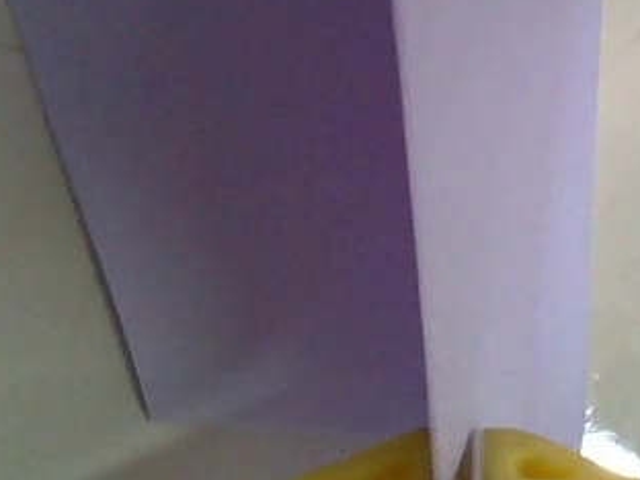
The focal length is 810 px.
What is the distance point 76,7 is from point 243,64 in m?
0.01

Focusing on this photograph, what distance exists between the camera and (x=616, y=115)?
16.4 centimetres

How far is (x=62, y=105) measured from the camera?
78 millimetres

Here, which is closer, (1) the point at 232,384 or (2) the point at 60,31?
(2) the point at 60,31

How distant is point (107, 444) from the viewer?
0.10 meters

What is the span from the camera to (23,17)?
0.07 m

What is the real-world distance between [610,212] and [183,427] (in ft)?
0.37

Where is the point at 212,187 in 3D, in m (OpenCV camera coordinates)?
(-0.010, -0.005, 0.081)

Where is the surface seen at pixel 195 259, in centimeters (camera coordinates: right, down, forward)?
(-1.3, 0.2, 8.8)

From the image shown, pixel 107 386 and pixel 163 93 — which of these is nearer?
pixel 163 93

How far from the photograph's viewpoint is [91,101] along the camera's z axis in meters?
0.08

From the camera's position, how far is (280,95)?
0.242 feet

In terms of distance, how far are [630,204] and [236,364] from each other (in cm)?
12.3

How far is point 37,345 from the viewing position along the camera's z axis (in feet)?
0.29

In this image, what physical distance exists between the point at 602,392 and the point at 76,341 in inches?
6.44

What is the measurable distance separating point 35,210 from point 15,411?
2.2 centimetres

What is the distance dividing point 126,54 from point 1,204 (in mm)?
20

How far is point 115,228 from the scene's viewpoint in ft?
0.28

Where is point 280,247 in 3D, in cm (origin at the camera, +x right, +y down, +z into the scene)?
(-0.4, 0.1, 8.5)

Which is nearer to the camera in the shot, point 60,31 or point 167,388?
point 60,31

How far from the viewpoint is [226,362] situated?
3.86 inches
